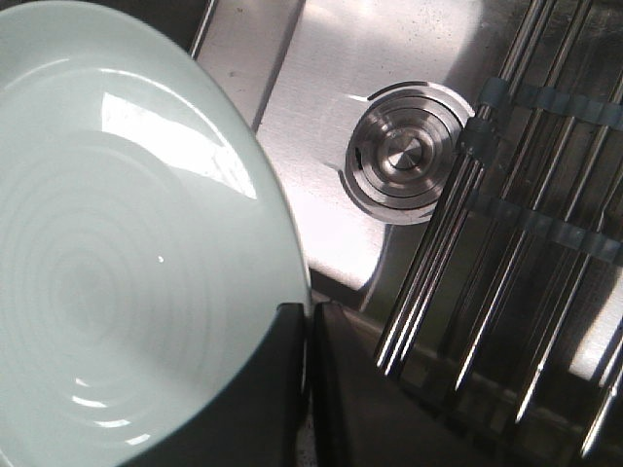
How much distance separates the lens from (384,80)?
473 mm

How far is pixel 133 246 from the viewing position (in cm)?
14.8

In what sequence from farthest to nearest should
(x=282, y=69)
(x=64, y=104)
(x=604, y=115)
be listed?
(x=282, y=69), (x=604, y=115), (x=64, y=104)

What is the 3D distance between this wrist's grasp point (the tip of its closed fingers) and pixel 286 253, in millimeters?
24

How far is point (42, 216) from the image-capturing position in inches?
6.28

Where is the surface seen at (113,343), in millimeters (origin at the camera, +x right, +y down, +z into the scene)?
(-61, 39, 151)

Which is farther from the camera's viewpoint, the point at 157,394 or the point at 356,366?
the point at 157,394

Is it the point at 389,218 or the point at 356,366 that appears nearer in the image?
the point at 356,366

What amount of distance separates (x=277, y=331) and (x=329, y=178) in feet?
1.300

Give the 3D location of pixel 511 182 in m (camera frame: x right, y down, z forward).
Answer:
(0.126, -0.022, 0.302)

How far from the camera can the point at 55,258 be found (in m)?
0.158

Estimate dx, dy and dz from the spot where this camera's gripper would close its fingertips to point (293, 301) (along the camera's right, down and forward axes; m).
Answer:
(-0.005, -0.008, 0.008)

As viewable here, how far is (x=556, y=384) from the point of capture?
1.288 feet

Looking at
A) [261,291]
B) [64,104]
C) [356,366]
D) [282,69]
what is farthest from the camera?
[282,69]

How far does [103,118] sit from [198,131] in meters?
0.035

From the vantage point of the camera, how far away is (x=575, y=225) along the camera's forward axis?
29.3 cm

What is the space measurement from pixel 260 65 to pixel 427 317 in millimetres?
322

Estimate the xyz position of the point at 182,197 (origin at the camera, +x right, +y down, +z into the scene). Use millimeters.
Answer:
(-38, -6, 143)

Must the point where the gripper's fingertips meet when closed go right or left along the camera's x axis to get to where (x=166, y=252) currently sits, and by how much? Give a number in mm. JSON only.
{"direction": "left", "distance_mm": 43}

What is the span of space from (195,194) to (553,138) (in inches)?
10.53

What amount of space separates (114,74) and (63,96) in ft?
0.070

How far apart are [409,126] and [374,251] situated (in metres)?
0.125

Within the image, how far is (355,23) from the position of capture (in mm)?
487

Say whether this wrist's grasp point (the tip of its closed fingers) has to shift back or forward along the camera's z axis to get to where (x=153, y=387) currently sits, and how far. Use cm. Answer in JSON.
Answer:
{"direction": "forward", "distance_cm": 2.6}

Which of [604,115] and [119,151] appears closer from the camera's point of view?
[119,151]

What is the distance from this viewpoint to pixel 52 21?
0.145 m

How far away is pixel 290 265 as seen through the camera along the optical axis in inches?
5.12
